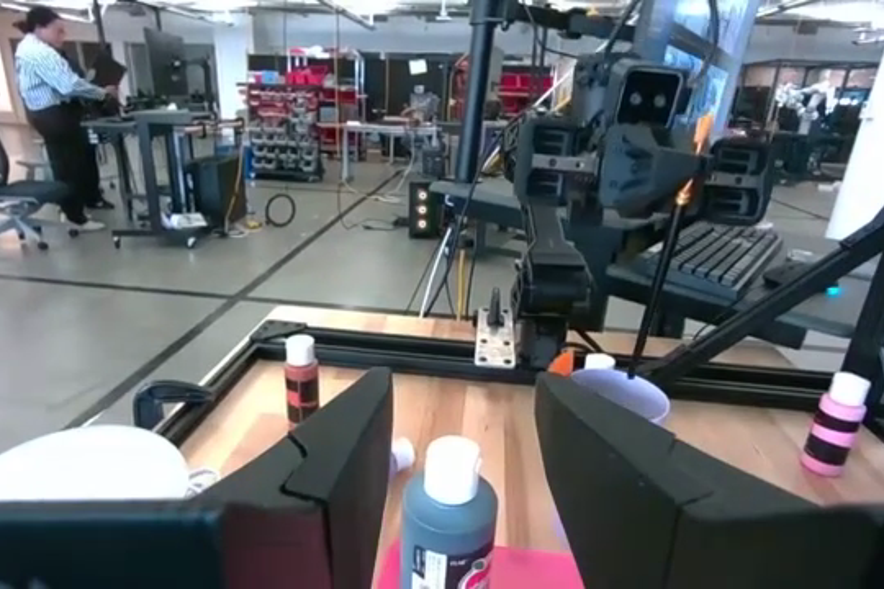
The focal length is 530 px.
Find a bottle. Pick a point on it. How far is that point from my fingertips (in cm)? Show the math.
Where the fingertips would meet: at (466, 392), depth ≈ 11.0 cm
Bottle: at (447, 498), depth ≈ 25.7 cm
Ahead = object depth - fingertip depth = 25.7 - 11.0 = 14.7 cm
Right of the fingertips ≈ 0.5 cm
Down from the fingertips ≈ 7.8 cm
Distance = sqrt(ahead^2 + right^2 + down^2) = sqrt(14.7^2 + 0.5^2 + 7.8^2) = 16.6 cm
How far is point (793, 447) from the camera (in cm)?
54.8
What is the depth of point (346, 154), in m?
5.362
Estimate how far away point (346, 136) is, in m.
5.295
